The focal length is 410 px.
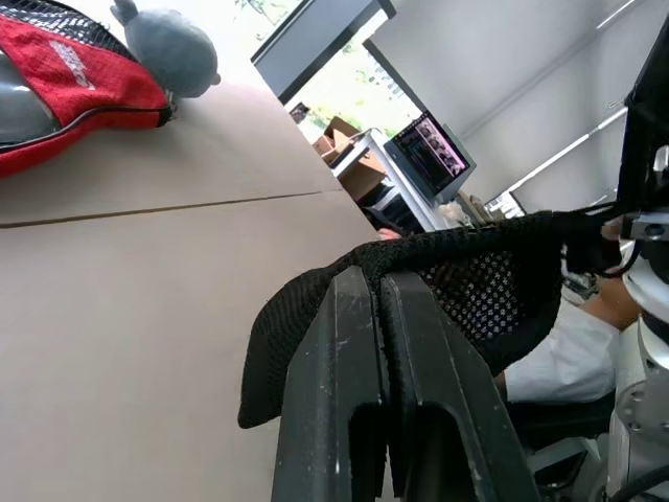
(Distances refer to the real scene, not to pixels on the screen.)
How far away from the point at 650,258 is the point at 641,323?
47mm

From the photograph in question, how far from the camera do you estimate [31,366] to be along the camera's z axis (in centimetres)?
16.3

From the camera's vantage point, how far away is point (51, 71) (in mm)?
242

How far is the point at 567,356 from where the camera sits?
856 millimetres

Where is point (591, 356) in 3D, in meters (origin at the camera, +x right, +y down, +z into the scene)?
(0.535, 0.216, 0.849)

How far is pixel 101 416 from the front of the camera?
6.74 inches

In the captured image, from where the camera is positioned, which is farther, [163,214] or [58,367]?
[163,214]

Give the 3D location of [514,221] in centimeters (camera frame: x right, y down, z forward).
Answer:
(5.7, -1.0, 12.9)

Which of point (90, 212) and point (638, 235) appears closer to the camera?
point (638, 235)

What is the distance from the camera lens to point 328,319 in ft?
0.230

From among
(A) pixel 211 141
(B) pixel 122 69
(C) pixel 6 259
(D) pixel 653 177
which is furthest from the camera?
(A) pixel 211 141

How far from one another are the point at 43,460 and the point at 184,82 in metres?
0.306

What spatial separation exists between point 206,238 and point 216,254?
14 millimetres

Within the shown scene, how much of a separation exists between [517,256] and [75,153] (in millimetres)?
255

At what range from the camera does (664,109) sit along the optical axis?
0.127 metres

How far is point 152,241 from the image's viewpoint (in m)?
0.256

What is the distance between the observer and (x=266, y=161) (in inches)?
18.25

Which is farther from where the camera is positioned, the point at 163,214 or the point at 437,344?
the point at 163,214

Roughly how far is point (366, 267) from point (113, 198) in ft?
0.686

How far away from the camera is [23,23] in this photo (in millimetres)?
247

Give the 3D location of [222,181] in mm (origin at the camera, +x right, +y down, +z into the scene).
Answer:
(-99, -63, 363)

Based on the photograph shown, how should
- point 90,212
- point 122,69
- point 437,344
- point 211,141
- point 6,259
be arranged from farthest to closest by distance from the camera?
point 211,141 > point 122,69 > point 90,212 > point 6,259 > point 437,344

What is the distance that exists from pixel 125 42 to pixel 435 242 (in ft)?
1.182
